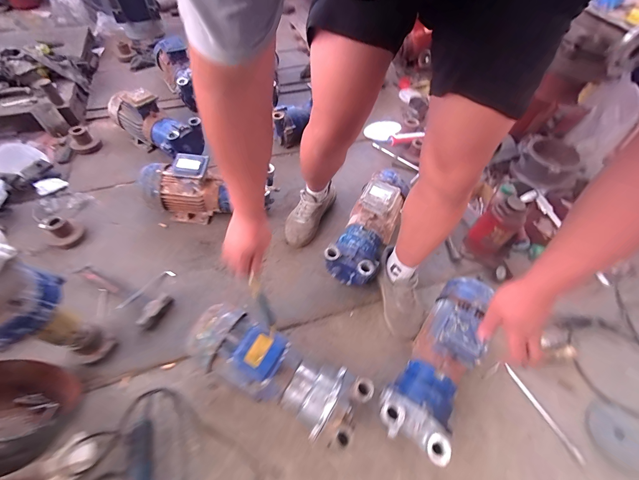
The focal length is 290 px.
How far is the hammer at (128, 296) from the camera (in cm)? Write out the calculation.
Opposite edges: (76, 270), (175, 276)
True size across the line of sight ≈ 32.5 cm
Size in pixels = √((175 − 76)² + (276 − 270)²) = 99 px
Distance = focal length × true size ÷ size in pixels = 290 × 32.5 ÷ 99 = 95.2 cm
